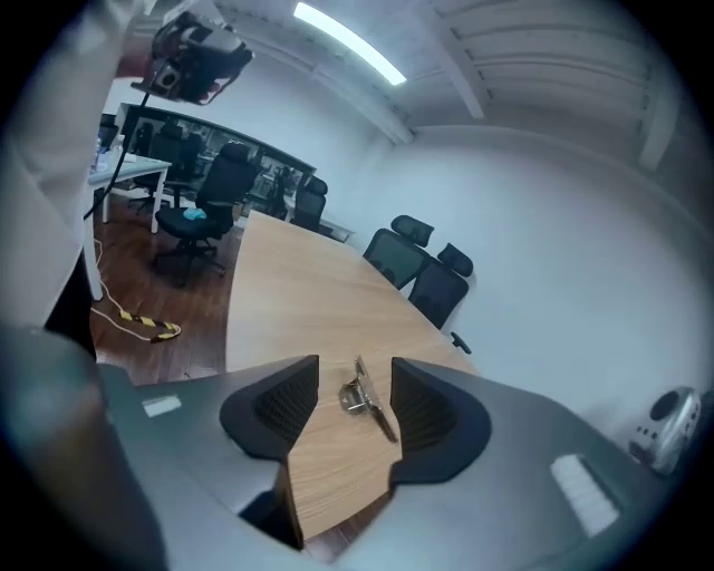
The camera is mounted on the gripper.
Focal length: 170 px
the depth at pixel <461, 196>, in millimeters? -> 1213 mm
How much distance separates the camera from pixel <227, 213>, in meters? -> 0.990 m
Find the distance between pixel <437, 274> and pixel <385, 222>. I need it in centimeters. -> 100.1 cm
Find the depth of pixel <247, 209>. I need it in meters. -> 2.278 m
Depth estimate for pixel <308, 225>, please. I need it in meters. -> 1.656 m
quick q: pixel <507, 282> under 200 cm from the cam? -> yes
